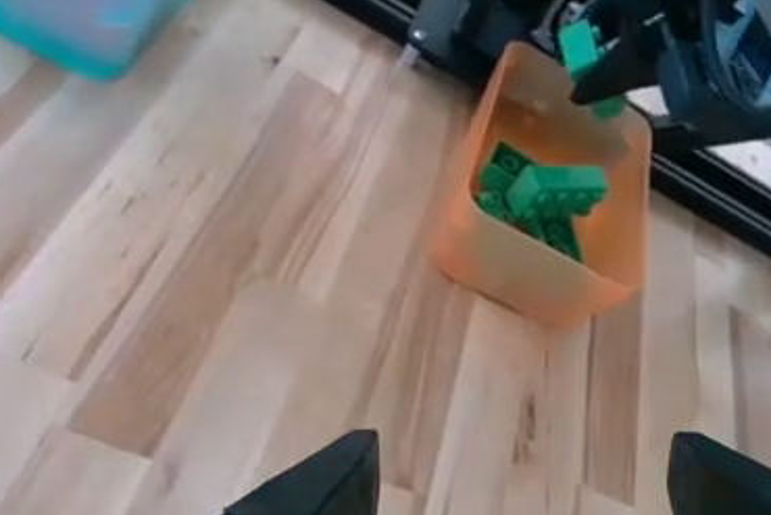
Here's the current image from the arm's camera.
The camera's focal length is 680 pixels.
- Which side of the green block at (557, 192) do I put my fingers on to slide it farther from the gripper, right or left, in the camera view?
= left
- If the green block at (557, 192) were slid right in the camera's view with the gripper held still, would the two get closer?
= no
